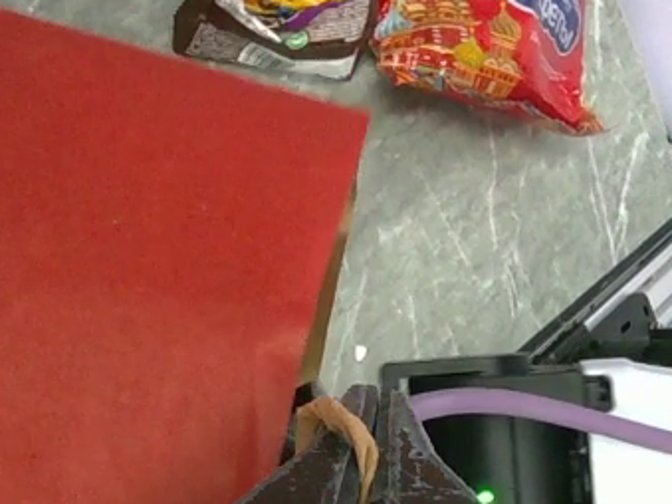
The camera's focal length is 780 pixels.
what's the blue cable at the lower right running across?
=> It's purple, and it crosses black hardware.
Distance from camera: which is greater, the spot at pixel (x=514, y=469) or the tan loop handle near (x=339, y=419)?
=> spot at pixel (x=514, y=469)
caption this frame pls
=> A robot gripper holds a tan loop at the edge of a large red item, over a grey-green marbled surface with snack packets on it.
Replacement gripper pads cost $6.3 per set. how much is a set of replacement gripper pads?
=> A set costs $6.3.
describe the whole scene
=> A large flat red item fills the left side, with dark gripper fingers and a tan loop at the bottom. Two snack-style packets, one brown and one red, lie at the top on a grey-green marbled surface. On the right there's black and white hardware with a purple cable and a small green light.
